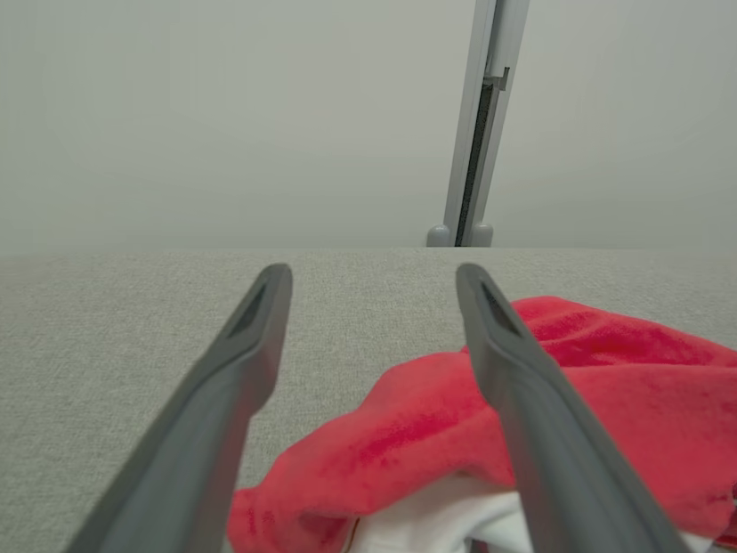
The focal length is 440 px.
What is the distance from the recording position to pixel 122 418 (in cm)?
22.8

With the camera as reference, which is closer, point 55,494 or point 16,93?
point 55,494

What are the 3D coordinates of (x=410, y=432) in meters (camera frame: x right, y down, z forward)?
(0.016, 0.056, 0.155)

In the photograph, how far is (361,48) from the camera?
604mm

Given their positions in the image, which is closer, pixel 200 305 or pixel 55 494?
pixel 55 494

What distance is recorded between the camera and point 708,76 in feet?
2.187

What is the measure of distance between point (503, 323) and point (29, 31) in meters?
0.736

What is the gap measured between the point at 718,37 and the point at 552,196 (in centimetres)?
35.2

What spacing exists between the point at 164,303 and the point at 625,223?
2.665 feet

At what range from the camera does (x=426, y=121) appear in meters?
0.663

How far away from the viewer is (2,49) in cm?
55.8

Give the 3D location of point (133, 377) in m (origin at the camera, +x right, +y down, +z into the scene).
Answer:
(-0.136, 0.059, 0.255)

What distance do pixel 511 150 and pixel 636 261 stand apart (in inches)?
14.04

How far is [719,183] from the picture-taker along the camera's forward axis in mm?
770

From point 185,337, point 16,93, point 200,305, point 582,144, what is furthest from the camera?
point 582,144

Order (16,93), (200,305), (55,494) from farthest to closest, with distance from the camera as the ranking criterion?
(16,93) > (200,305) > (55,494)

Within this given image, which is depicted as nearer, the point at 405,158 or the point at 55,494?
the point at 55,494

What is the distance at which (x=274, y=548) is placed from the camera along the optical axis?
135 mm

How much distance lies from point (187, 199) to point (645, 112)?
30.28 inches

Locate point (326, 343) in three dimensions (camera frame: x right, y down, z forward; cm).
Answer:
(-2.7, 4.3, 28.3)

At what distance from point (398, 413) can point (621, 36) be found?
0.734 m

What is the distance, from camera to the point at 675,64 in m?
0.654

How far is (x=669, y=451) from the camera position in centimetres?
15.4
